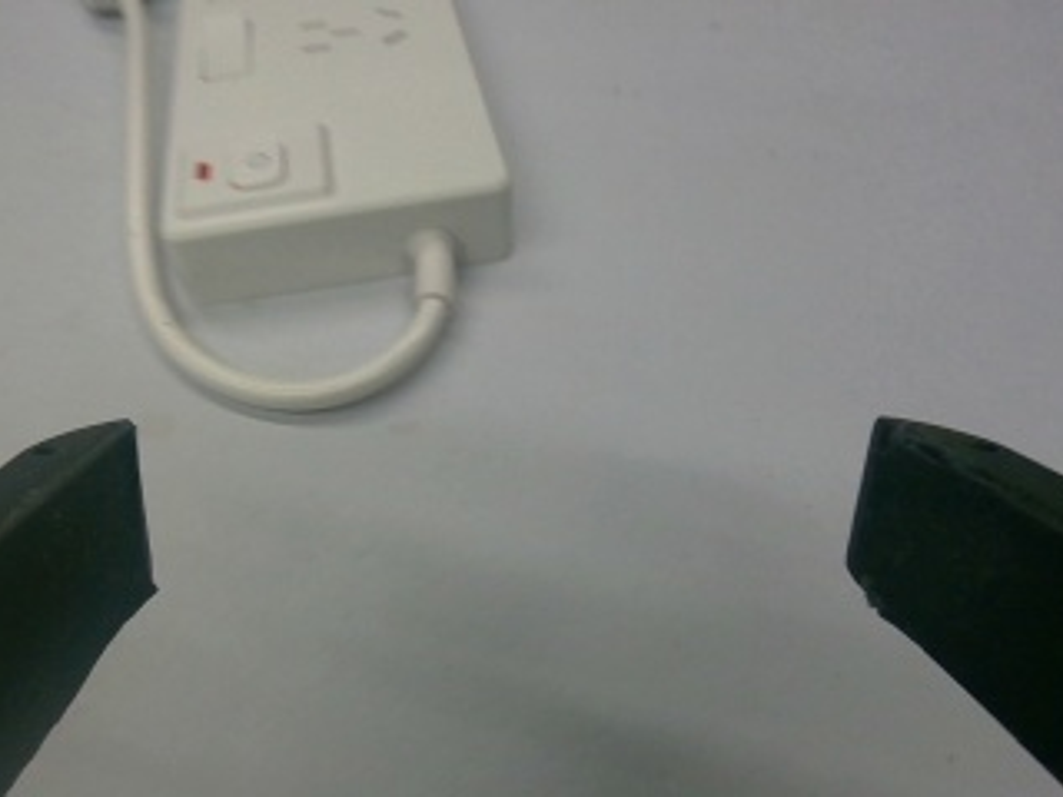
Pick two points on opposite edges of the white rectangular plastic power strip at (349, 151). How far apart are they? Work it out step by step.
Physical span ≈ 8.7 cm
Opposite edges: (167, 151), (499, 151)
Span in the image = 499 − 167 = 332 px
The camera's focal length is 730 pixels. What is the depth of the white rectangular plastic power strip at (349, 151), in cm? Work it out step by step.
Distance from the camera = focal length × physical span ÷ span in the image = 730 × 8.7 ÷ 332 = 19.1 cm
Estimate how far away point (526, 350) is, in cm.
17.6
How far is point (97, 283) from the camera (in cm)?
19.9
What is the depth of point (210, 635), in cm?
14.1
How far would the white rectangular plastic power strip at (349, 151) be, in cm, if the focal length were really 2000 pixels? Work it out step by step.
Distance from the camera = focal length × physical span ÷ span in the image = 2000 × 8.7 ÷ 332 = 52.4 cm
